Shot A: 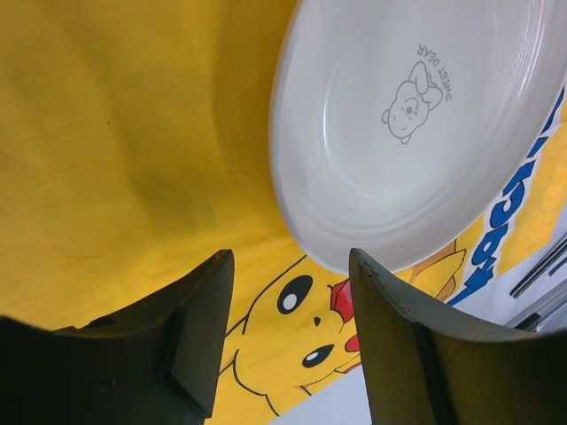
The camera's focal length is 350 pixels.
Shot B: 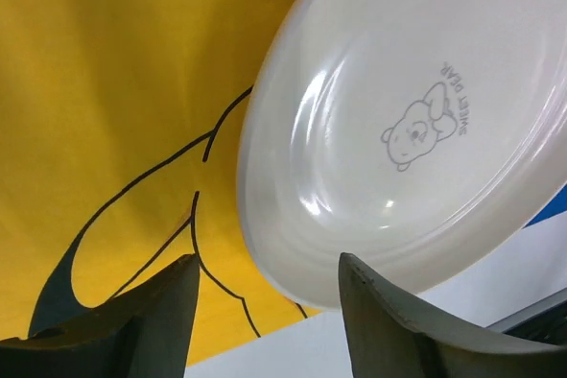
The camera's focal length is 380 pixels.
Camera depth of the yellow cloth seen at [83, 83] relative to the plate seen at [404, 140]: closer.
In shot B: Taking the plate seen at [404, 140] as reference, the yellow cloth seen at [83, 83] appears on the left side in the photo.
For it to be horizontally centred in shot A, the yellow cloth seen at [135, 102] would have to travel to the right.
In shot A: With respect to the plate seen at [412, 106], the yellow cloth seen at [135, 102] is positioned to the left in the frame.
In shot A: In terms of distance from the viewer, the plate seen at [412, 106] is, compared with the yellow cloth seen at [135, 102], farther.
